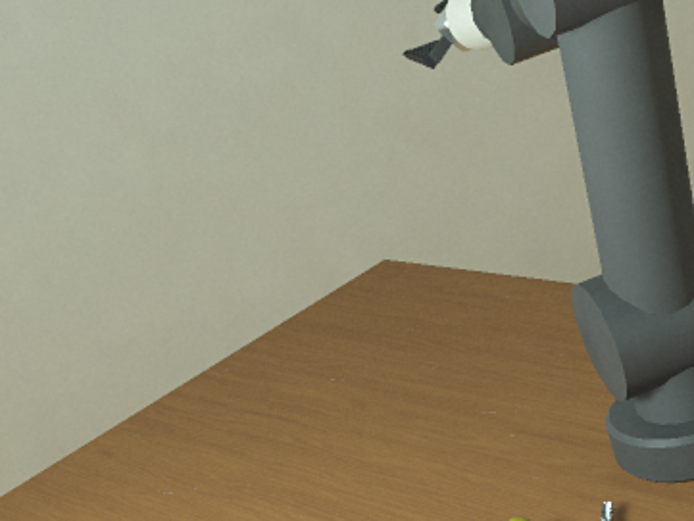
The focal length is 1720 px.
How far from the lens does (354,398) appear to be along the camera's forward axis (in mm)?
1488

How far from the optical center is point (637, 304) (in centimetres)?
115.9

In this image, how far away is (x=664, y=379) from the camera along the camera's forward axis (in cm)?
118.0

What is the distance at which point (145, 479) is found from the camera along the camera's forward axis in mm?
1470

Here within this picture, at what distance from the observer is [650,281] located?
1.143 meters

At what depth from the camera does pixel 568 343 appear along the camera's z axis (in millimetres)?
1457

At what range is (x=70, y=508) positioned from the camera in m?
1.464
